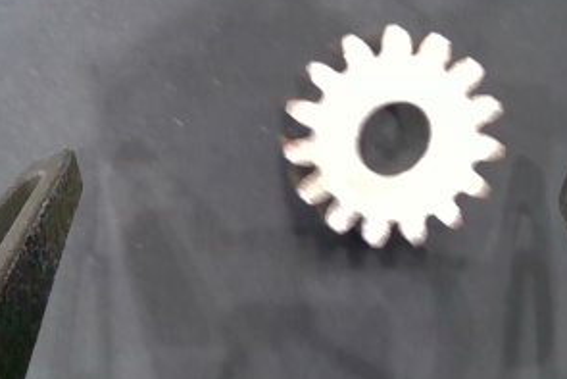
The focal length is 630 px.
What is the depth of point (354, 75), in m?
0.129
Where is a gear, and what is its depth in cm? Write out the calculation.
Location: (394, 77)
Opposite edges: (330, 199), (470, 59)
Apparent size = sqrt((470 - 330)**2 + (199 - 59)**2) = 198 px
Actual size ~ 4.1 cm
Distance = focal length * actual size / apparent size = 630 * 4.1 / 198 = 13.0 cm
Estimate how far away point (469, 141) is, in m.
0.130
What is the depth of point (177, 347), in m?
0.159
